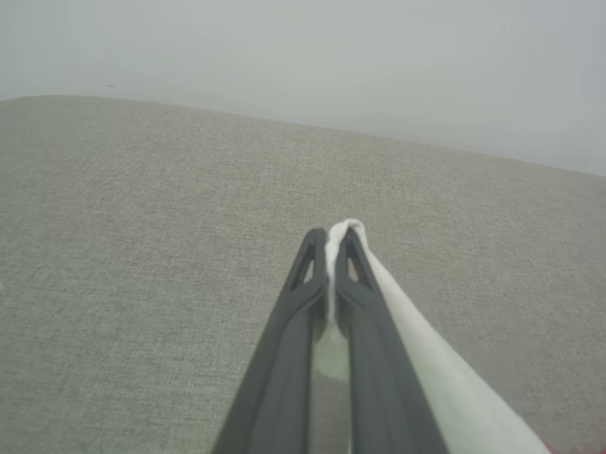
> Could you estimate how far the point at x=167, y=196 is from the camera in mm?
approx. 274 mm
> Who is nearer to the camera, the point at x=525, y=291 or the point at x=32, y=79?
the point at x=525, y=291
> Which sits closer to the camera, the point at x=279, y=202 or the point at x=3, y=440, in this frame?
the point at x=3, y=440
> Find the distance between the point at x=252, y=40 and the camera. Answer in mm.
approx. 496 mm
> Find out if the point at x=274, y=248 is farther than 100 mm from the camera
True or false?
true
> what's the real distance the point at x=167, y=196 to the point at x=3, y=440
Answer in mm.
approx. 168 mm
> In the actual world, the point at x=32, y=79 is how far from the point at x=252, y=40 in mm?
approx. 386 mm
